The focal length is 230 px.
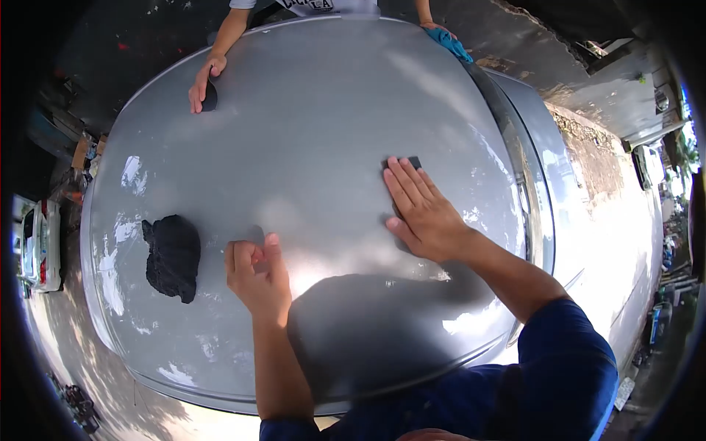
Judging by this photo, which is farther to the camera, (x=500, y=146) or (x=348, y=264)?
(x=500, y=146)

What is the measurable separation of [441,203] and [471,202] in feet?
0.402

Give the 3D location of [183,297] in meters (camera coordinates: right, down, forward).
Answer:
(-0.324, 0.133, 0.305)

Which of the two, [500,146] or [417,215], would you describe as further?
[500,146]

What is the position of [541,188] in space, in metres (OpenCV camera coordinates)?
(0.799, -0.162, 0.761)

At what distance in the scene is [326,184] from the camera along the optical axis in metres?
0.357

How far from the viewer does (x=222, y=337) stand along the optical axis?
155.9 cm

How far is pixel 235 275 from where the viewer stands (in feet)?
0.841

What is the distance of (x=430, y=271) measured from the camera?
368mm

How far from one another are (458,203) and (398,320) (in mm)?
242

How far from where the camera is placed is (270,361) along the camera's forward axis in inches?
10.75

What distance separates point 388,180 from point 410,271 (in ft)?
0.495

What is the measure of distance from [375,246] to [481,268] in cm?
16.9

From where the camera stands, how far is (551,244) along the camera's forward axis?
75.0 centimetres

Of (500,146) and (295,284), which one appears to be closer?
(295,284)

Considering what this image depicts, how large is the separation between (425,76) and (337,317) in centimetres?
50.7

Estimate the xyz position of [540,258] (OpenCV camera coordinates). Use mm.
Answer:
(753, 142, 726)

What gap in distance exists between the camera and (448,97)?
1.349 ft

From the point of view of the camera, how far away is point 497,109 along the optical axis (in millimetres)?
743

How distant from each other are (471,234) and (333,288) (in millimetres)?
225

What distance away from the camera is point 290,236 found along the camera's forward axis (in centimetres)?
34.9
